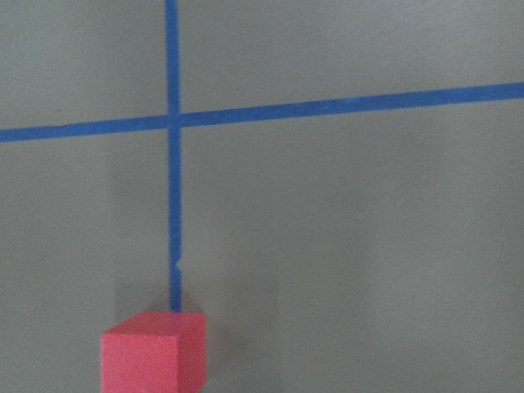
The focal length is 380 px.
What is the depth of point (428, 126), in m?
0.245
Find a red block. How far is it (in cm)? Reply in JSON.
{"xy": [153, 352], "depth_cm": 22.3}
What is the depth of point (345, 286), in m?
0.255
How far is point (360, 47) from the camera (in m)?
0.253
